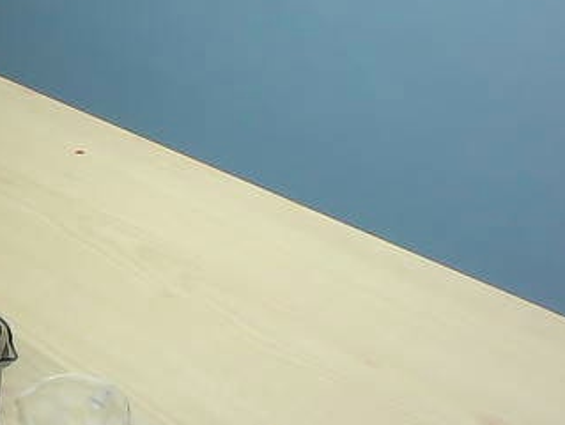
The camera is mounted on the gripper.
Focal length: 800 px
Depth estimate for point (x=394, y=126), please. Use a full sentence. Point (x=394, y=126) has a depth from the camera of 1.76 meters.
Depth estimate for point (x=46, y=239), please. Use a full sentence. Point (x=46, y=239) has a depth from the camera of 0.67 meters.
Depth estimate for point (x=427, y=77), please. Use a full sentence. Point (x=427, y=77) has a depth from the camera of 1.69 meters.
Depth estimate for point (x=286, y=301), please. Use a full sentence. Point (x=286, y=301) has a depth from the camera of 0.67 meters.
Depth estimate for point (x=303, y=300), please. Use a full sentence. Point (x=303, y=300) has a depth from the camera of 0.68 meters.
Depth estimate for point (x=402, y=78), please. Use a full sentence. Point (x=402, y=78) has a depth from the camera of 1.71 meters.
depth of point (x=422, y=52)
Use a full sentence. Seen from the camera, point (x=422, y=52) lies at a depth of 1.67 meters.
